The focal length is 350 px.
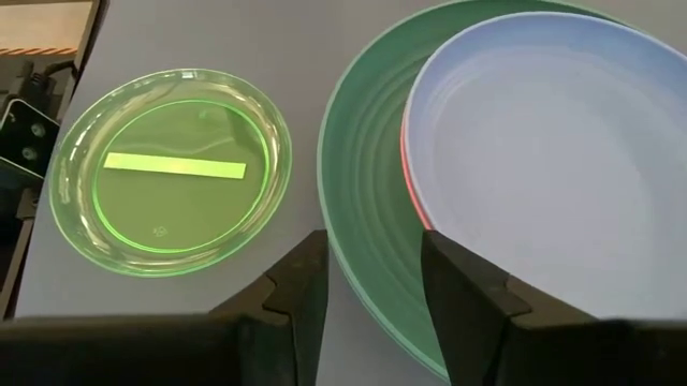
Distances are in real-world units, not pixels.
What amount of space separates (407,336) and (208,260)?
0.123 meters

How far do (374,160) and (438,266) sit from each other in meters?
0.120

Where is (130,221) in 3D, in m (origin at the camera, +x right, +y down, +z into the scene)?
(-0.134, 0.017, 0.218)

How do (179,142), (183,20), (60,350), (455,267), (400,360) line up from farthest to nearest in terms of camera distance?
1. (183,20)
2. (179,142)
3. (400,360)
4. (455,267)
5. (60,350)

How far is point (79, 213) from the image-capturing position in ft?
0.706

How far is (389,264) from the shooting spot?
173 millimetres

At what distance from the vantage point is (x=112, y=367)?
36 millimetres

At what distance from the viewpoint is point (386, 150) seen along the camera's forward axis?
0.209 m

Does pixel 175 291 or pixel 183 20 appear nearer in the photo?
pixel 175 291

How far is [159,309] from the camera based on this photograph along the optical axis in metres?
0.195

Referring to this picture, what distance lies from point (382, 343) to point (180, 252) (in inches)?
5.10

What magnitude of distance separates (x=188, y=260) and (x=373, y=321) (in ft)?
0.374

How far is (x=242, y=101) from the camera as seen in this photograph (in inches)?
10.09

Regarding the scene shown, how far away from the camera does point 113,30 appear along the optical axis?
29.4 cm

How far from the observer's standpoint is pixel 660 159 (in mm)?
192

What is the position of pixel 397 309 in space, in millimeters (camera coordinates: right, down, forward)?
(25, 52, 159)

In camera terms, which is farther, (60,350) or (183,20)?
(183,20)

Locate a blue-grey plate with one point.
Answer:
(537,151)
